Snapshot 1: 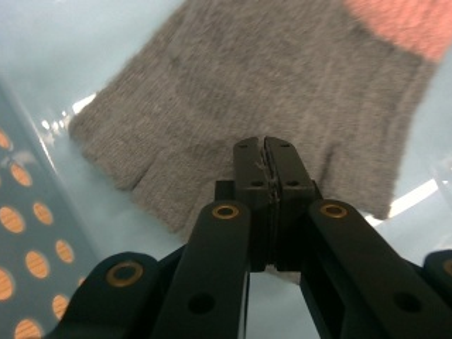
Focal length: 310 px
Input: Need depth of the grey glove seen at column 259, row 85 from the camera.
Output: about 13.2 cm
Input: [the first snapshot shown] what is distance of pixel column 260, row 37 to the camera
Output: about 13.1 cm
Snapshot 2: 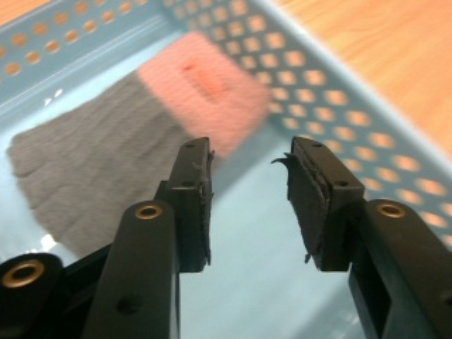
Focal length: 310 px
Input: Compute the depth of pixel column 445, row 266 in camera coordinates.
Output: about 5.7 cm
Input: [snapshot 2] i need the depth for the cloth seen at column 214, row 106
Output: about 18.8 cm
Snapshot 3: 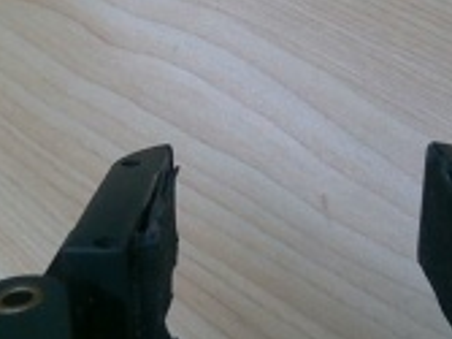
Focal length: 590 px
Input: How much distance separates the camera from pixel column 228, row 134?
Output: about 18.7 cm
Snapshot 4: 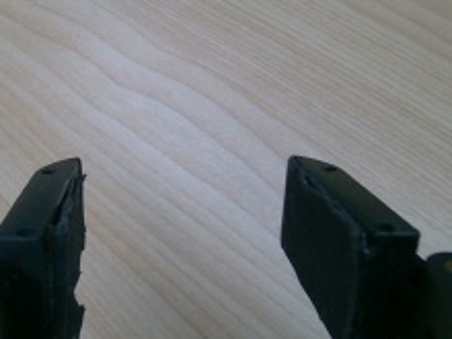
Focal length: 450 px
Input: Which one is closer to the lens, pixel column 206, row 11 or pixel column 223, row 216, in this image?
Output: pixel column 223, row 216
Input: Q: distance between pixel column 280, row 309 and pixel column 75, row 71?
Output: about 13.2 cm
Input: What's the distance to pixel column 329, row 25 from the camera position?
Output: about 22.0 cm
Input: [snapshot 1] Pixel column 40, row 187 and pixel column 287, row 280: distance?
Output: about 10.6 cm
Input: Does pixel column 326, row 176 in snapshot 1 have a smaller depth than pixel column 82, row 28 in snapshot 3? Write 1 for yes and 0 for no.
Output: 1
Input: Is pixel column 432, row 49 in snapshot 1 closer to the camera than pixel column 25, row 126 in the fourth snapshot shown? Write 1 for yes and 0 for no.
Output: 1
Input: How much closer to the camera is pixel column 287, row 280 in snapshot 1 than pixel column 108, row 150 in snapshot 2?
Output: 7.8 cm
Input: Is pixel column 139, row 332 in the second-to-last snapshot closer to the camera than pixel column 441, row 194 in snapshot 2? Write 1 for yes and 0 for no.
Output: 1
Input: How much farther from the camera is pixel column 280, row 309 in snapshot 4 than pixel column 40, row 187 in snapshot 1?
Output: 4.2 cm
